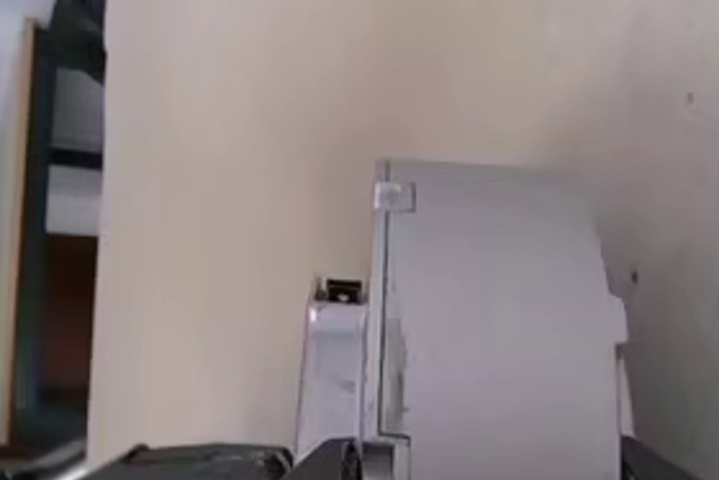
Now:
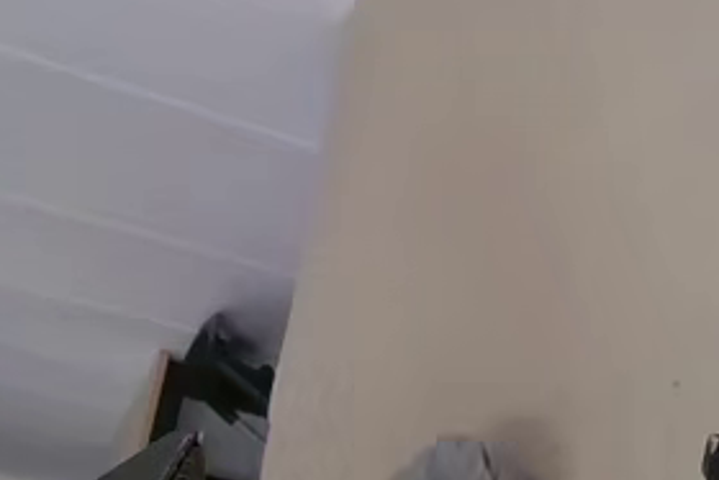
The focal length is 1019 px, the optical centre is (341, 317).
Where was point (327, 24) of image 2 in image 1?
out of view
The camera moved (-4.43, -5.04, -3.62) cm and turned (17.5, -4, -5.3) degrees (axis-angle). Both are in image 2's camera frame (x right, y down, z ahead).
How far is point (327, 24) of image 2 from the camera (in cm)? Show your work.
In image 1: out of view, so can't triangulate
Estimated depth ≈ 82.4 cm
